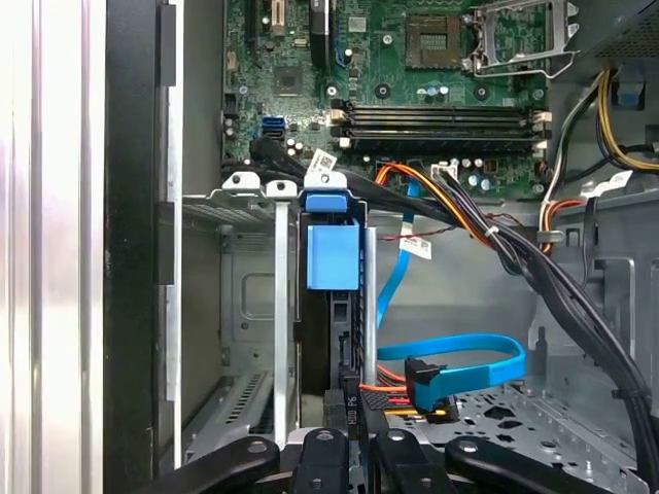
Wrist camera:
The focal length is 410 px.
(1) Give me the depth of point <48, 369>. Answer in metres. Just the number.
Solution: 0.323
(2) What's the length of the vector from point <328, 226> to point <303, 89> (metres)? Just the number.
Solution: 0.181
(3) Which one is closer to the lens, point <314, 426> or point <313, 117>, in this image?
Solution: point <314, 426>
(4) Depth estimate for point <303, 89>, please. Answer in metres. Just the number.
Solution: 0.307
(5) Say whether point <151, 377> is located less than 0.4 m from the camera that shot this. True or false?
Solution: True
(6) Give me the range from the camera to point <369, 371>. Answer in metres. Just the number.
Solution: 0.176
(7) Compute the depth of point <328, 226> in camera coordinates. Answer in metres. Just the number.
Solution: 0.167
